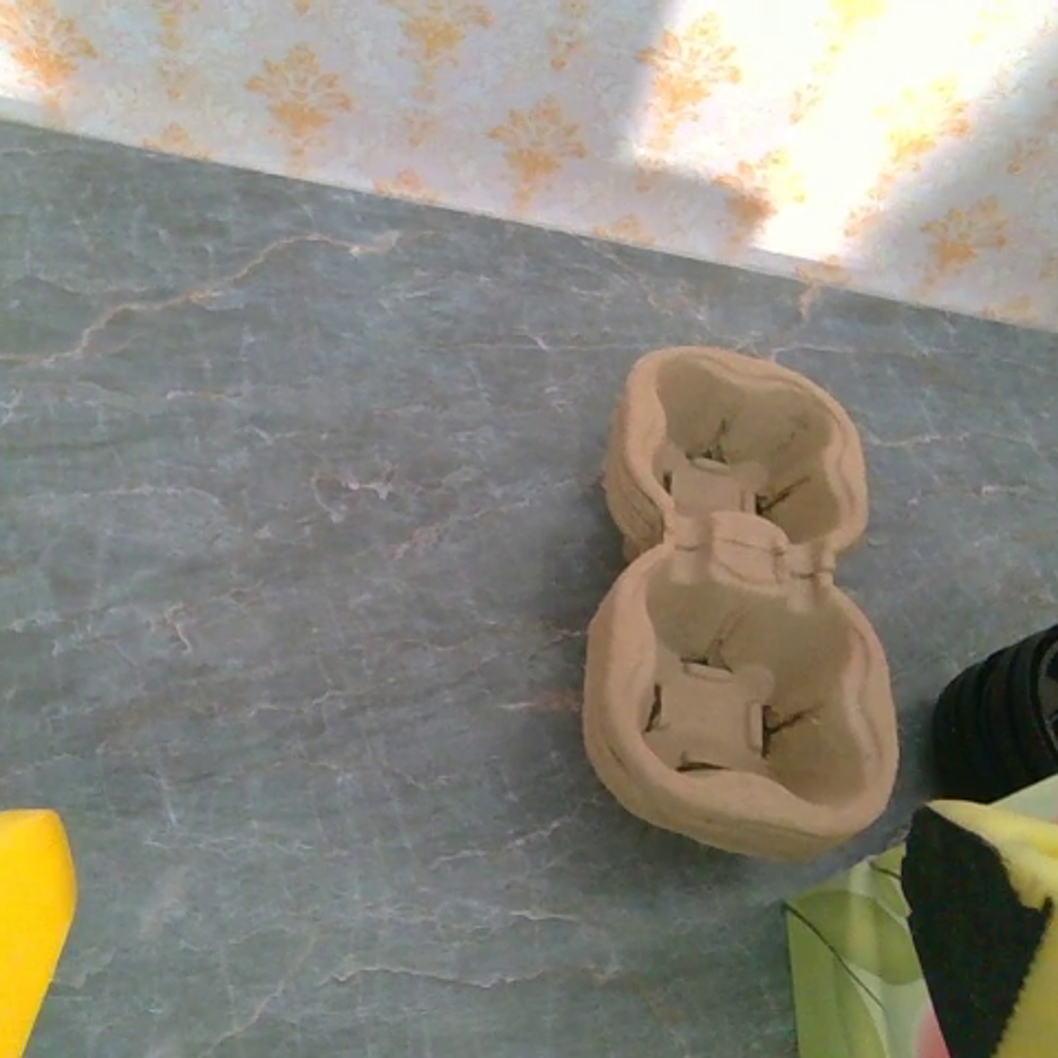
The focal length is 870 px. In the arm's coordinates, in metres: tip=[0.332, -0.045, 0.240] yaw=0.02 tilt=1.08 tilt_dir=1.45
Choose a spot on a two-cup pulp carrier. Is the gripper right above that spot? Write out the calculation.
Two-cup pulp carrier: pixel (739, 607)
Spot straight below the gripper: (319, 1041)
Offset right in the image ~ 0.140 m
Offset up in the image ~ 0.141 m
Image right, in the arm's axes = (cos(yaw), sin(yaw)) = (cos(0.02), sin(0.02)) = (1.000, 0.020)
Image up, in the arm's axes = (-sin(yaw), cos(yaw)) = (-0.020, 1.000)
Move = offset right * image right + offset up * image up = 0.140 * (1.000, 0.020) + 0.141 * (-0.020, 1.000) = (0.137, 0.144) m
New position = tip + move = (0.332, -0.045) + (0.137, 0.144) = (0.469, 0.099) m
Length of the move = sqrt(0.137**2 + 0.144**2) = 0.199 m
Lined up (within 0.02 m)? 0.199 >= 0.02, so no
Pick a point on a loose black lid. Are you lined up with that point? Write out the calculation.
Loose black lid: pixel (1054, 702)
Spot straight below the gripper: (319, 1041)
Offset right in the image ~ 0.281 m
Offset up in the image ~ 0.119 m
Image right, in the arm's axes = (cos(yaw), sin(yaw)) = (cos(0.02), sin(0.02)) = (1.000, 0.020)
Image up, in the arm's axes = (-sin(yaw), cos(yaw)) = (-0.020, 1.000)
Move = offset right * image right + offset up * image up = 0.281 * (1.000, 0.020) + 0.119 * (-0.020, 1.000) = (0.279, 0.125) m
New position = tip + move = (0.332, -0.045) + (0.279, 0.125) = (0.611, 0.080) m
Length of the move = sqrt(0.279**2 + 0.125**2) = 0.306 m
Lined up (within 0.02 m)? 0.306 >= 0.02, so no
